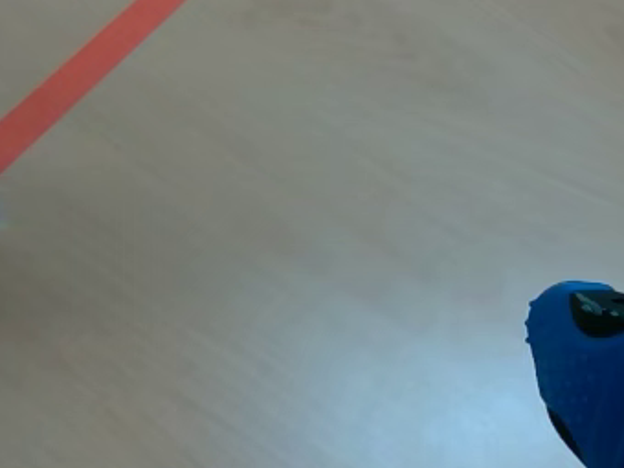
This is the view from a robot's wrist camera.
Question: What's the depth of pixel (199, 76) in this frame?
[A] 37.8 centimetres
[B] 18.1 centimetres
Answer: [A]

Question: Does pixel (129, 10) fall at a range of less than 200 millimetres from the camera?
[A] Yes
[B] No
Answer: [B]

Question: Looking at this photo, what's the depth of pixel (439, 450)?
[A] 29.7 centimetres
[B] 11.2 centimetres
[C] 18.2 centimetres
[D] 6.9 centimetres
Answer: [A]

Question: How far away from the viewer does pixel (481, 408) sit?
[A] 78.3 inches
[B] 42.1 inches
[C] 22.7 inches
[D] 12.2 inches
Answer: [D]

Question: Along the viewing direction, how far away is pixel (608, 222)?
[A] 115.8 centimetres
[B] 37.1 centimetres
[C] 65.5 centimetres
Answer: [B]

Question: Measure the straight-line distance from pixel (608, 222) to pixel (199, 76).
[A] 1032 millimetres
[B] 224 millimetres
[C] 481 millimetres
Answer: [B]

